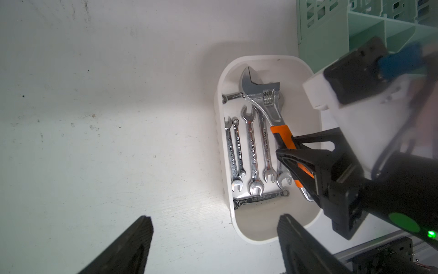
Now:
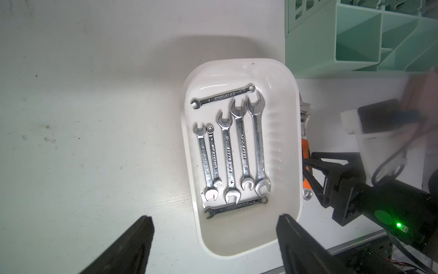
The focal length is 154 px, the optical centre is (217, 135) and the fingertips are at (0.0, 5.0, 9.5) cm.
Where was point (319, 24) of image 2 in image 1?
[332, 29]
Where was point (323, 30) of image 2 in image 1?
[336, 33]
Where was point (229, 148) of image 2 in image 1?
[253, 141]
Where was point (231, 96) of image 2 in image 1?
[254, 92]
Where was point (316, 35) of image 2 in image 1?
[329, 38]
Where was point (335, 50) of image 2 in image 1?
[349, 48]
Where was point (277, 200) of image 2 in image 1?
[297, 194]
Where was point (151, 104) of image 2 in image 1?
[184, 98]
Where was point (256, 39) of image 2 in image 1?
[274, 46]
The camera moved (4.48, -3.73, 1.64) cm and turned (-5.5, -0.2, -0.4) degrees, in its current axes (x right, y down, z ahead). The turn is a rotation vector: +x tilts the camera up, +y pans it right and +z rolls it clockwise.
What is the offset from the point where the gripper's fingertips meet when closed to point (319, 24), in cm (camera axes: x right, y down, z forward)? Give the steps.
In image 1: (332, 29)
Lens distortion: small
With the camera's turn undone = (332, 29) rotated by (5.5, 0.2, 0.4) degrees = (342, 6)
Parallax in x = 342 - 319 = 23 px
Pixels from centre = 342 - 217 = 125 px
Depth = (focal length × move right - pixels from centre × move ahead) / parallax = (154 × 4.48 - 125 × 1.64) / 23 = (689.92 - 205) / 23 = 484.92 / 23 = 21.1 cm
Right of the camera ≈ 14.1 cm
Down from the camera ≈ -14.3 cm
From the fingertips = (right, down, depth) - fingertips = (14.1, -14.3, 21.1) - (0.0, 5.0, 9.5) = (14.1, -19.3, 11.6) cm
If I closed now, would that point be between the fingertips? no
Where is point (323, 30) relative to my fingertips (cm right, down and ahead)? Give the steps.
In image 1: (336, 33)
Lens distortion: small
With the camera's turn undone = (336, 33) rotated by (5.5, 0.2, 0.4) degrees = (346, 11)
Parallax in x = 346 - 323 = 23 px
Pixels from centre = 346 - 217 = 129 px
Depth = (focal length × move right - pixels from centre × move ahead) / parallax = (154 × 4.48 - 129 × 1.64) / 23 = (689.92 - 211.56) / 23 = 478.36 / 23 = 20.8 cm
Right of the camera ≈ 14.5 cm
Down from the camera ≈ -13.3 cm
From the fingertips = (right, down, depth) - fingertips = (14.5, -13.3, 20.8) - (0.0, 5.0, 9.5) = (14.5, -18.3, 11.3) cm
If I closed now, would that point be between the fingertips? no
